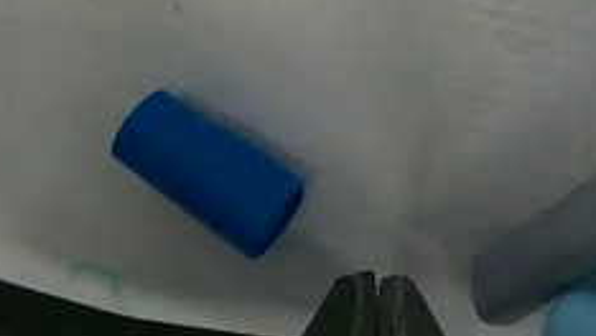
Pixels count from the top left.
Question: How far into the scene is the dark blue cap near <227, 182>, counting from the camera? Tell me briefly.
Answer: It's roughly 0.163 m from the lens.

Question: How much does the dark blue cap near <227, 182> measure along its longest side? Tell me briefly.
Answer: Looks like 0.032 m.

